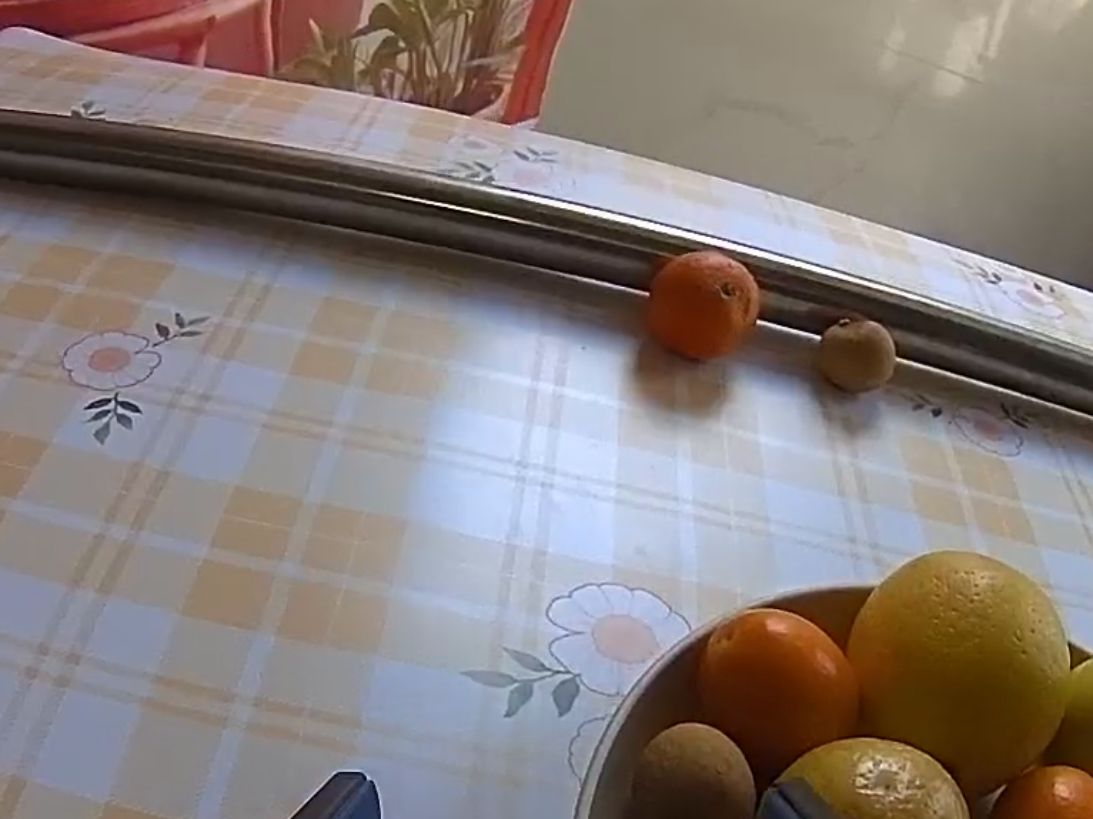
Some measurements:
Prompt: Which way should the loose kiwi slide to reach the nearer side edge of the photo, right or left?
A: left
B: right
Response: B

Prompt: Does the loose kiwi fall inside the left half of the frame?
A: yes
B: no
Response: B

